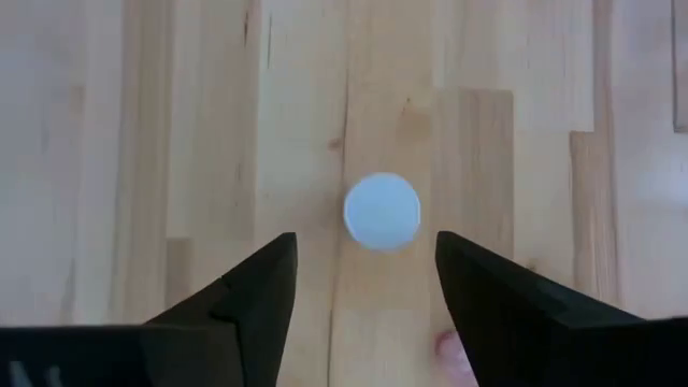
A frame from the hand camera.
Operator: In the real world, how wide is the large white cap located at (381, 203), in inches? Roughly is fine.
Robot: 1 in
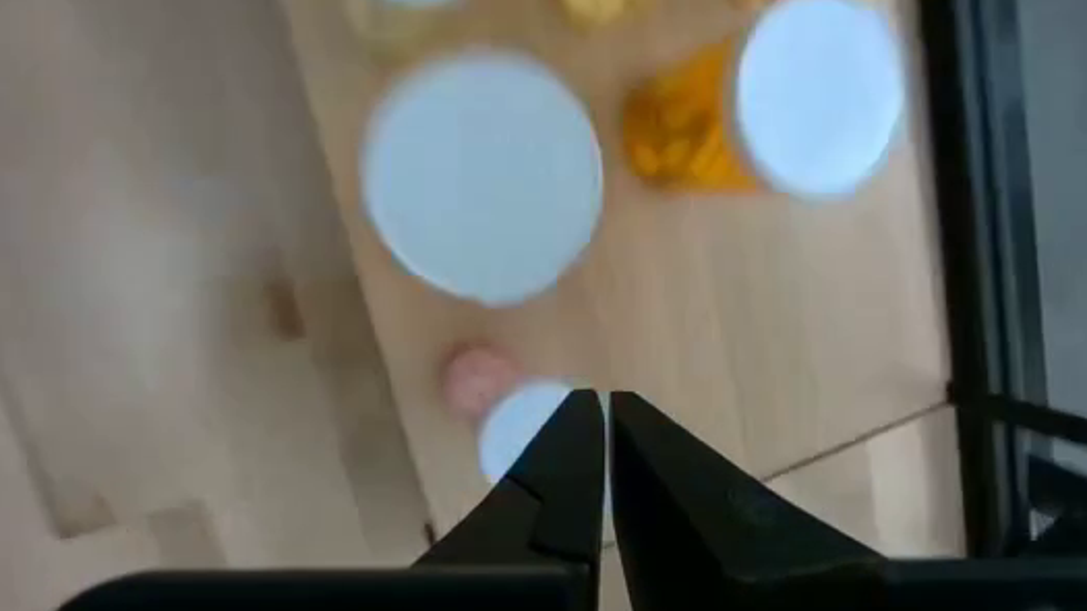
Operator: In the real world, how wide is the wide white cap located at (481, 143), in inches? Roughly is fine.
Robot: 2 in
